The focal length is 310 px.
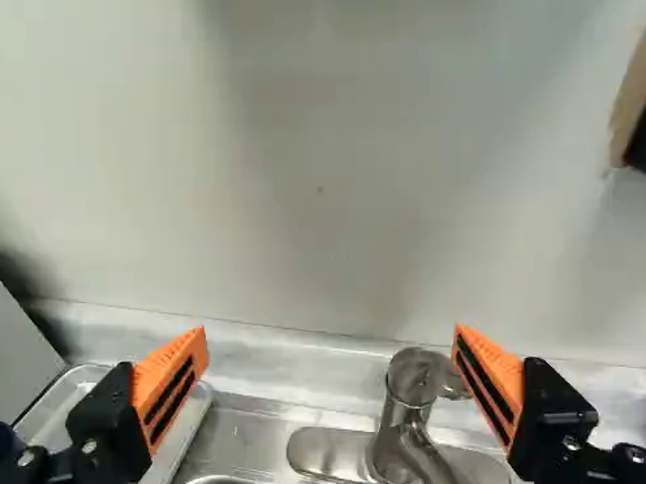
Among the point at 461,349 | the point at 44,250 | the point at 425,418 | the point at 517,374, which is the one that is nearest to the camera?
the point at 517,374

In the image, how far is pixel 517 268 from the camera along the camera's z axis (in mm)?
315

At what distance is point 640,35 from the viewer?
8.15 inches

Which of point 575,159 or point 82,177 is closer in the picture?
point 575,159

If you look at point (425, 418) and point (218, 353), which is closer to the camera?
point (425, 418)

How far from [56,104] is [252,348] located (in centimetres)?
34.0

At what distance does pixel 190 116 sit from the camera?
0.960ft

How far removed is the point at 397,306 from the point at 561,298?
17.2 centimetres

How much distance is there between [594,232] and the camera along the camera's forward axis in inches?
11.08

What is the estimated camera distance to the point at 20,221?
0.405 m

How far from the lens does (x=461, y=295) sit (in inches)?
13.54

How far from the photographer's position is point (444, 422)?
1.302 ft

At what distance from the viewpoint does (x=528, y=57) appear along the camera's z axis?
0.226 meters

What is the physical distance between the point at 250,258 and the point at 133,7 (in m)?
0.243

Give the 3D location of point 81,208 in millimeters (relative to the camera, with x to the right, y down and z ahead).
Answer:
(-287, -39, 374)

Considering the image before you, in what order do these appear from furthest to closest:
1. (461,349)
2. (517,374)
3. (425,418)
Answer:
(425,418)
(461,349)
(517,374)

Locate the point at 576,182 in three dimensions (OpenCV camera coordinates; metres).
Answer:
(0.215, -0.050, 0.263)

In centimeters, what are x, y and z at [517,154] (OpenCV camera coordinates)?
(16.1, -7.2, 26.0)

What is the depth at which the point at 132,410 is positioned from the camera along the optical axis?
111 mm

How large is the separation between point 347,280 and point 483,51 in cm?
24.1

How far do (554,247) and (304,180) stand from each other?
0.250 m

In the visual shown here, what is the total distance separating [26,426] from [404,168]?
55.9 centimetres

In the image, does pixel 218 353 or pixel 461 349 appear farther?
pixel 218 353
